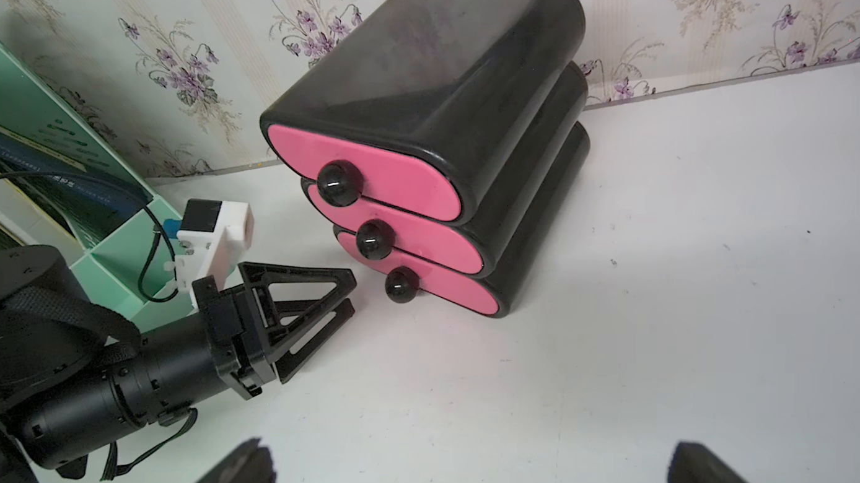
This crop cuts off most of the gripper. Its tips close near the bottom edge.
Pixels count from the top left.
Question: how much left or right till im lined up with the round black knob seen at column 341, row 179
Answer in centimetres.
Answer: Maybe 8.2 centimetres to the left.

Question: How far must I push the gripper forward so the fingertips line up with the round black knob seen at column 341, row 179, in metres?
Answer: 0.198 metres more.

